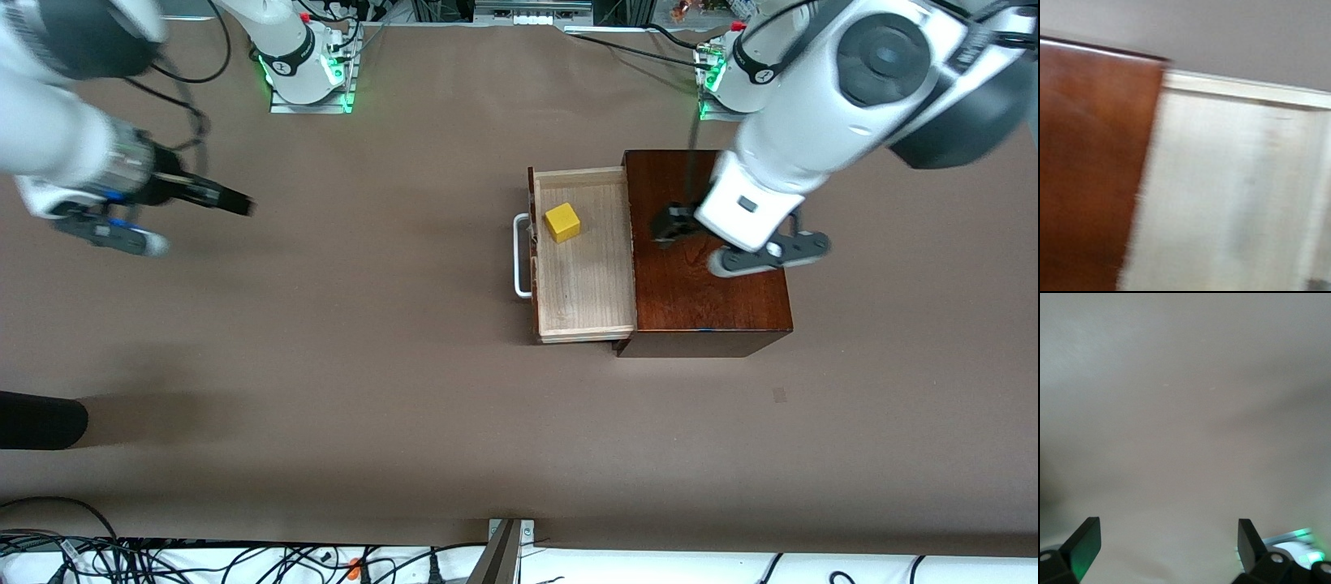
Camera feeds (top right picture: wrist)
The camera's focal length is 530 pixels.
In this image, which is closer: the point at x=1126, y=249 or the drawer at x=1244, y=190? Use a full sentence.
Of the point at x=1126, y=249 and the drawer at x=1244, y=190, nearest the camera position is the point at x=1126, y=249.
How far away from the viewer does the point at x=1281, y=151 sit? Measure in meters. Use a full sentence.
Measured from the camera, the point at x=1281, y=151 is 0.46 m away.
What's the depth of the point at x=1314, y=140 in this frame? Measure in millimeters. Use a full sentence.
The camera sees the point at x=1314, y=140 at a depth of 449 mm.
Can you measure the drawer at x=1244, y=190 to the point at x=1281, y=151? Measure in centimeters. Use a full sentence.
The Euclidean distance from the drawer at x=1244, y=190 to the point at x=1281, y=151 measures 4 cm.
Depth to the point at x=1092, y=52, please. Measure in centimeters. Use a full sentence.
The camera sees the point at x=1092, y=52 at a depth of 31 cm.
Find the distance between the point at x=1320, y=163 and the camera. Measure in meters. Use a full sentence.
The estimated depth of the point at x=1320, y=163 from the camera is 0.44 m.
